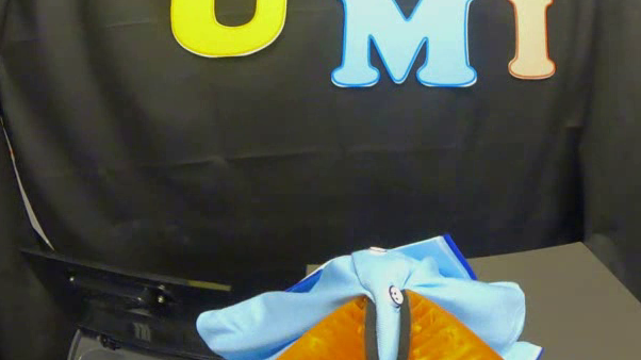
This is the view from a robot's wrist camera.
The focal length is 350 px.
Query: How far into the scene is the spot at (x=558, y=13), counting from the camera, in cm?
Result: 69.4
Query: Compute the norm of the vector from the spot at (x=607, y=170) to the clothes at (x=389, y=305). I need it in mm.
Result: 1043
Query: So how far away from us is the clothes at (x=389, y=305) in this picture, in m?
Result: 0.122
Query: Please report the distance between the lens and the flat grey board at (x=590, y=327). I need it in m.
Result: 0.242
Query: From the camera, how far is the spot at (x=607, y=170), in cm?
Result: 77.4
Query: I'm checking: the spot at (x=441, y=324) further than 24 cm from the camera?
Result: no
